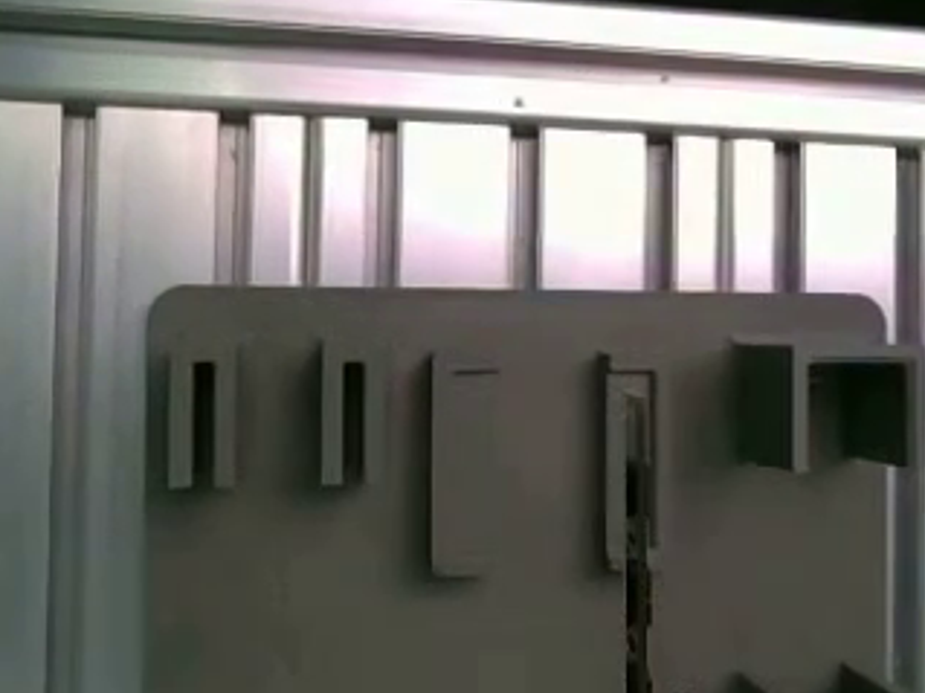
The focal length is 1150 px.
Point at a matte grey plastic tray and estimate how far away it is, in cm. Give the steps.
Pixel: (387, 520)
Edges: (149, 617), (885, 617)
Size in pixels = 885 - 149 = 736 px
Physical size ≈ 20.5 cm
Distance from the camera = focal length · physical size / size in pixels = 1150 · 20.5 / 736 = 32.0 cm
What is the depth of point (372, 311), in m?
0.306
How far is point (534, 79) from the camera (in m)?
0.325
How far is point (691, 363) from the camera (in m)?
0.326
